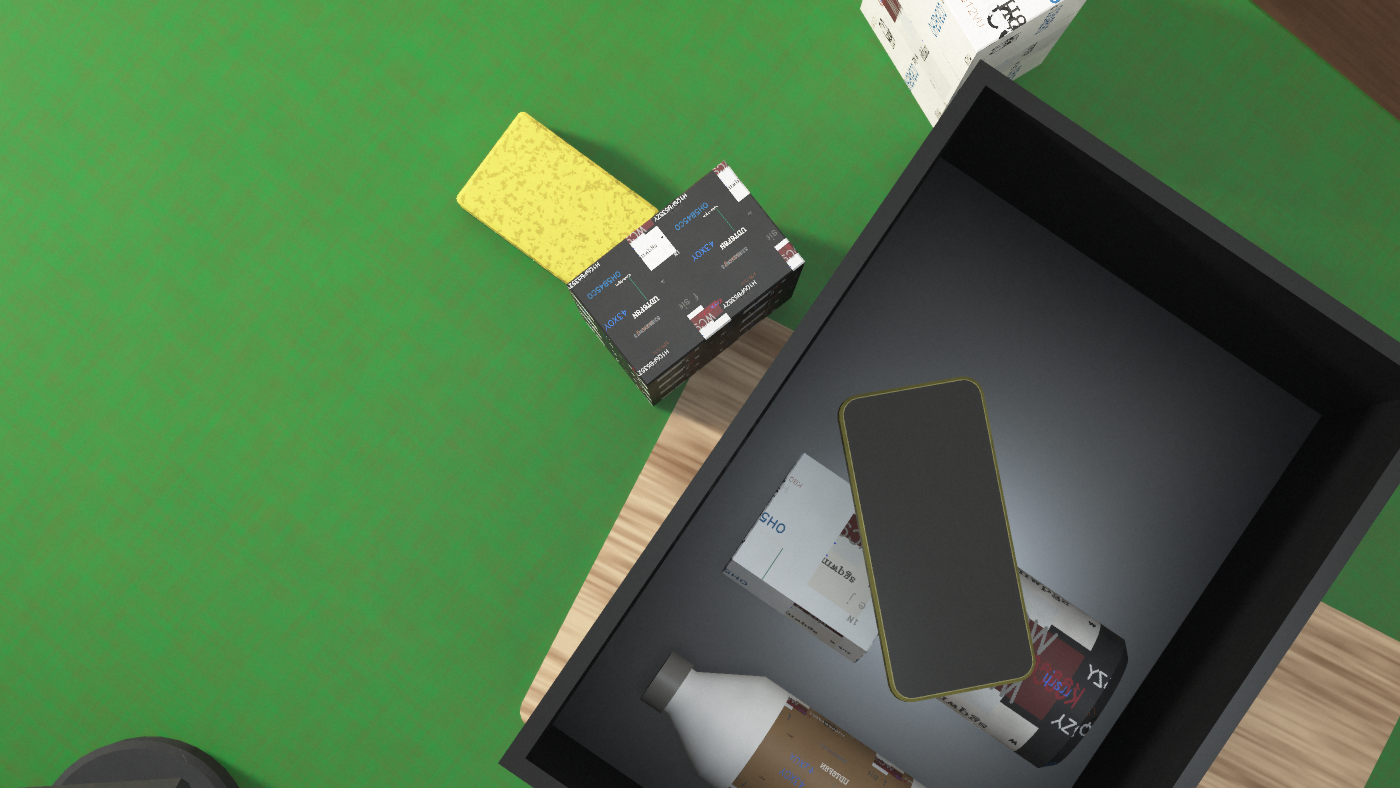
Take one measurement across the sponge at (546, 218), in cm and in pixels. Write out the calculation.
Physical size ≈ 5.9 cm
Edges: (522, 252), (589, 160)
Size in the image = √((589 - 522)² + (252 - 160)²) = 114 px
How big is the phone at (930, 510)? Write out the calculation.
Physical size ≈ 15.3 cm
Edges: (907, 386), (965, 691)
Size in the image = √((965 - 907)² + (691 - 386)²) = 310 px
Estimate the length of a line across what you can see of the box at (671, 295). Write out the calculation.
Physical size ≈ 9.6 cm
Edges: (607, 347), (770, 218)
Size in the image = √((770 - 607)² + (347 - 218)²) = 208 px
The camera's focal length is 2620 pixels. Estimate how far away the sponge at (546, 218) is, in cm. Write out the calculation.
Distance from the camera = focal length × physical size / size in the image = 2620 × 5.9 / 114 = 135.6 cm
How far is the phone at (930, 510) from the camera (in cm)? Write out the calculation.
Distance from the camera = focal length × physical size / size in the image = 2620 × 15.3 / 310 = 129.3 cm
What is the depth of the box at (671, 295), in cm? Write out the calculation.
Distance from the camera = focal length × physical size / size in the image = 2620 × 9.6 / 208 = 120.9 cm
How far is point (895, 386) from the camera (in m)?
1.382
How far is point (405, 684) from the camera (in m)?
1.376
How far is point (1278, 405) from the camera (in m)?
1.382
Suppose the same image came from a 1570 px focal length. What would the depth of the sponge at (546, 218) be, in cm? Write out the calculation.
Distance from the camera = focal length × physical size / size in the image = 1570 × 5.9 / 114 = 81.3 cm
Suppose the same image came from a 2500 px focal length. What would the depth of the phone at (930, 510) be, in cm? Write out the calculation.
Distance from the camera = focal length × physical size / size in the image = 2500 × 15.3 / 310 = 123.4 cm
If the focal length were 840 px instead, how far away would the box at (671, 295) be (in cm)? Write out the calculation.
Distance from the camera = focal length × physical size / size in the image = 840 × 9.6 / 208 = 38.8 cm
